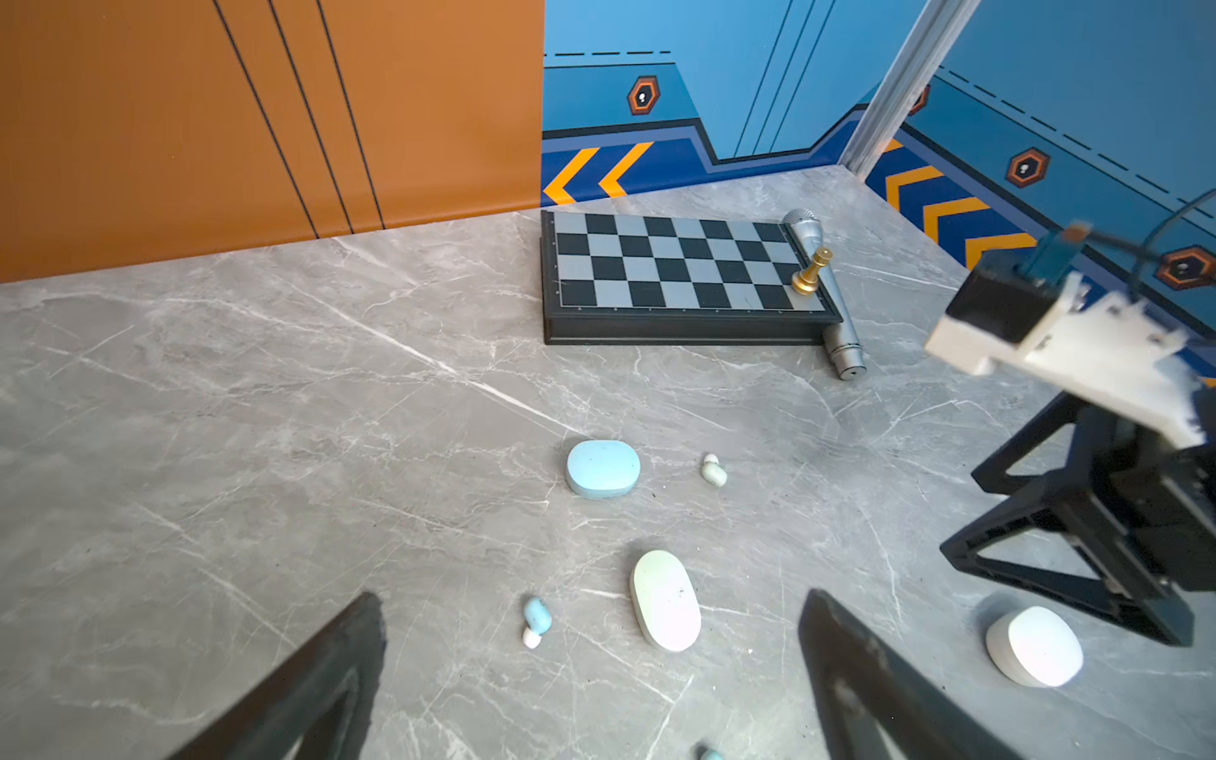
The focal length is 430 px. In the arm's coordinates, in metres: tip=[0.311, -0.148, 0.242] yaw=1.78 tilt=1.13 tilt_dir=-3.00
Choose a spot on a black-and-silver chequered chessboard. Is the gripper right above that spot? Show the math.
Black-and-silver chequered chessboard: pixel (639, 278)
Spot straight below the gripper: (540, 692)
Gap right in the image ≈ 0.081 m
Gap up in the image ≈ 0.333 m
Image right, in the arm's axes = (cos(yaw), sin(yaw)) = (cos(1.78), sin(1.78)) = (-0.208, 0.978)
Image up, in the arm's axes = (-sin(yaw), cos(yaw)) = (-0.978, -0.208)
Move = gap right × image right + gap up × image up = 0.081 × (-0.208, 0.978) + 0.333 × (-0.978, -0.208) = (-0.343, 0.010) m
Target = tip + move = (0.311, -0.148) + (-0.343, 0.010) = (-0.032, -0.138) m
Length of the move = √((-0.343)² + 0.010²) = 0.343 m
Lined up (within 0.02 m)? 0.343 ≥ 0.02, so no
